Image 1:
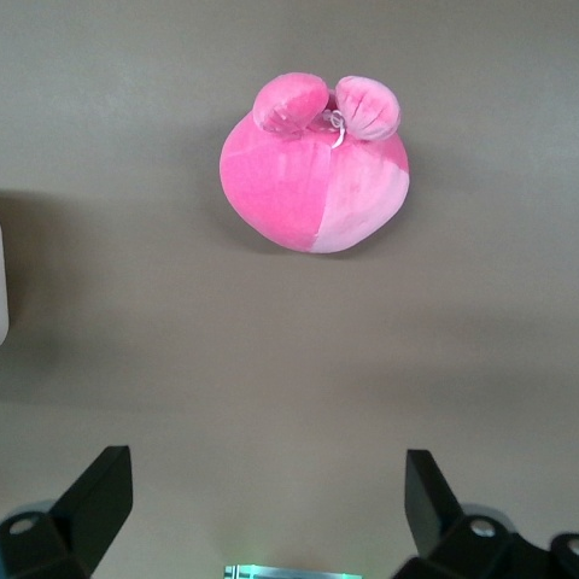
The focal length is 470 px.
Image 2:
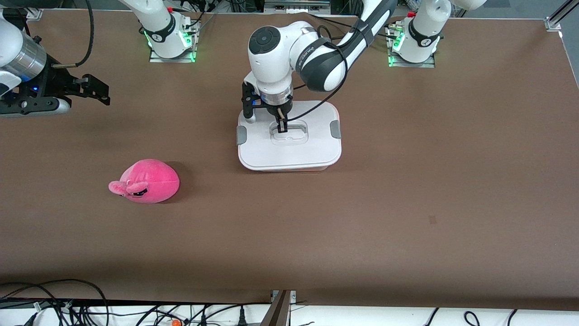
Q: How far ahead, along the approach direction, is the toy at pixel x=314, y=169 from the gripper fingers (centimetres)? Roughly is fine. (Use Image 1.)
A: 25
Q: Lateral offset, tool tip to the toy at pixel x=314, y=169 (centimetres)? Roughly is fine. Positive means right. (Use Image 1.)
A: 2
